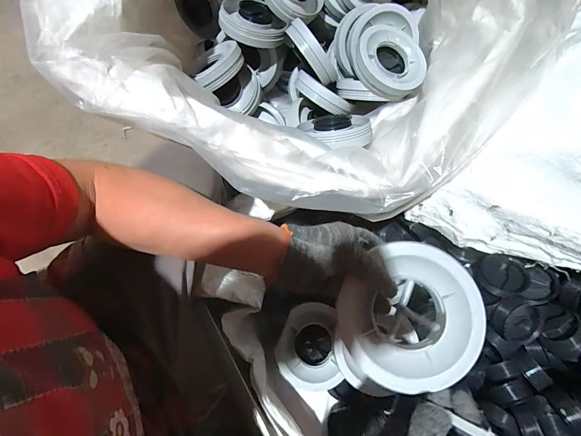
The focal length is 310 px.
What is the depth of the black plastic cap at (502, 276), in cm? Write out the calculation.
Edges: (474, 275), (529, 276)
Actual size ≈ 9.2 cm
Size in the image = √((529 − 474)² + (276 − 275)²) = 55 px
Depth = focal length × actual size ÷ size in the image = 310 × 9.2 ÷ 55 = 51.9 cm
